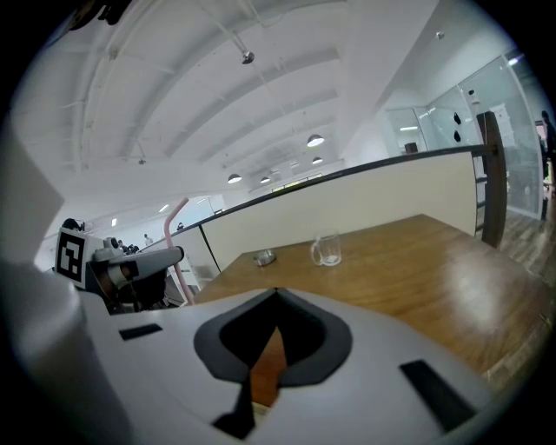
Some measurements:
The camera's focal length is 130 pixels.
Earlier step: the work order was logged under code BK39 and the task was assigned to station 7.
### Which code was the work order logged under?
The work order was logged under code BK39.

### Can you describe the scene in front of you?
You are looking over your gripper at a brown wooden table with a clear glass mug and a small shiny object on it. A pale partition with a dark top edge runs behind the table, and another device with a black-and-white marker is on the left. The room has a white ceiling with hanging lamps, and there are glass panels on the right.

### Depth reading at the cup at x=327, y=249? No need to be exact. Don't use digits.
thirty-eight centimetres

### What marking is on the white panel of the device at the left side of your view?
A black-and-white square marker pattern

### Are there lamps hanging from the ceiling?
Yes, several lamps hang from the ceiling.

